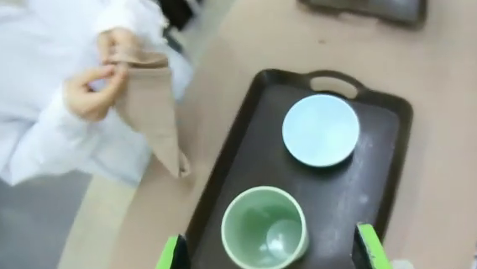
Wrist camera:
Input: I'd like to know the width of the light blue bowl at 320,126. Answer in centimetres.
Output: ~11.5 centimetres
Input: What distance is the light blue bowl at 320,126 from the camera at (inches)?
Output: ~17.6 inches
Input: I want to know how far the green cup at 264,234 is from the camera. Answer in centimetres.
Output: ~43.1 centimetres
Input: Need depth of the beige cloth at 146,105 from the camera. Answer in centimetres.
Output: ~44.5 centimetres
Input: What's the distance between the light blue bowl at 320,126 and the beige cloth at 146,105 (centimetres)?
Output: ~26.4 centimetres
